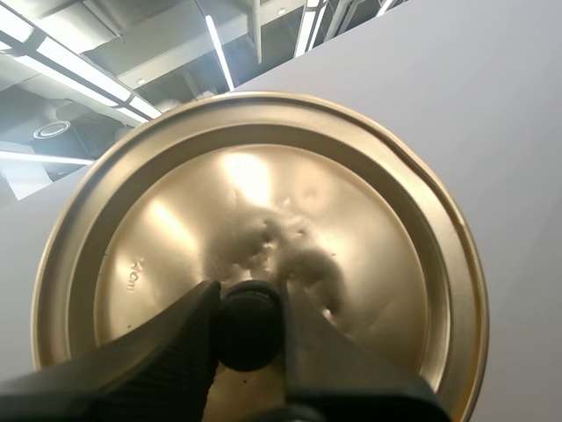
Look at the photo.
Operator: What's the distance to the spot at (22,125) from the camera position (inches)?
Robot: Estimated at 109.4 in.
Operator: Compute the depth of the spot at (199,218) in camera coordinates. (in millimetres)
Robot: Roughly 145 mm.
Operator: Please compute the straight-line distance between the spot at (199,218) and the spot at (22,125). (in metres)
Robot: It comes to 3.465 m.
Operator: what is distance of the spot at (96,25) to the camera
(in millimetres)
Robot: Somewhere near 2188 mm.
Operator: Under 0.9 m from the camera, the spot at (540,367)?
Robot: yes
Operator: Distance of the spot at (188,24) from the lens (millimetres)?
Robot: About 2660 mm from the camera.
